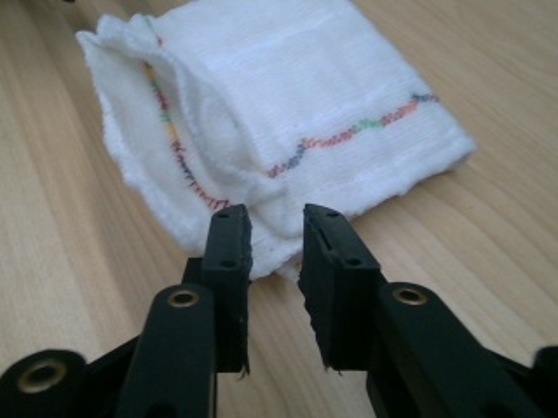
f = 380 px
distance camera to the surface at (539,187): 185 millimeters
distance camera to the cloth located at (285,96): 160 millimeters
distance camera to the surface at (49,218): 143 millimeters
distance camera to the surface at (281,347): 131 millimeters
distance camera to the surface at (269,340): 131 millimeters
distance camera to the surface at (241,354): 74 millimeters
